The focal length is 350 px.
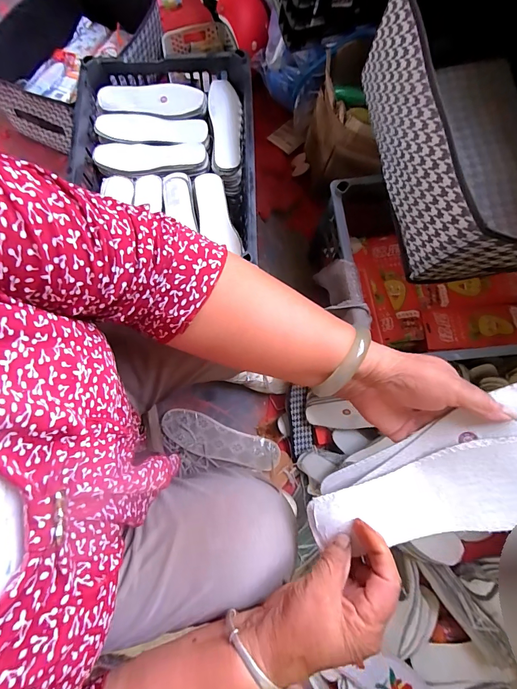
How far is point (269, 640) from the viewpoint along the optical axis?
0.268 metres

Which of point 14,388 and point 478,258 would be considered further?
point 478,258

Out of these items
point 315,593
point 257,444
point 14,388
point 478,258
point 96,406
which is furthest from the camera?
point 257,444

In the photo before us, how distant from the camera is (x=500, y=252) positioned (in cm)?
45.1

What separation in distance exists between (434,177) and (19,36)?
3.920 feet

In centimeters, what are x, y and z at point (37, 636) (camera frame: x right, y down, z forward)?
(-11.9, 15.5, 18.4)

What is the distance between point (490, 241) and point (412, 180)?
0.150 meters

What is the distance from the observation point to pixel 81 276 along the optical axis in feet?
0.727

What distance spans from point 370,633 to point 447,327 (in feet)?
2.146

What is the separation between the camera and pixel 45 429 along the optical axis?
0.647 ft

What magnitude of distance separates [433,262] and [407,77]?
0.261 m

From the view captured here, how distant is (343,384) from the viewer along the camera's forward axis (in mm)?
309

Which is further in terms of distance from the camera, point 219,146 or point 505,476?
point 219,146

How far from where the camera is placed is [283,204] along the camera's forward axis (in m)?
0.882

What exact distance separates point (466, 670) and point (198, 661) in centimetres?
68.4

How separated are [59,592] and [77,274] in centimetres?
19.1

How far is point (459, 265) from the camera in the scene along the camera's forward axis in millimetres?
513

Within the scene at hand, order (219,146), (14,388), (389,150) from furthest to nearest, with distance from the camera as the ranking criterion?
1. (219,146)
2. (389,150)
3. (14,388)

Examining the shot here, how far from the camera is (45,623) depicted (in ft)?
0.620

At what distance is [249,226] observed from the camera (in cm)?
58.8

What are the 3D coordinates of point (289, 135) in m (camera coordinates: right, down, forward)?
(0.081, -0.568, 0.911)

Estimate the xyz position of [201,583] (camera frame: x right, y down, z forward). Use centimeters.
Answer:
(-5.1, 20.7, 31.1)

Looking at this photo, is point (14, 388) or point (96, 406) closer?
point (14, 388)
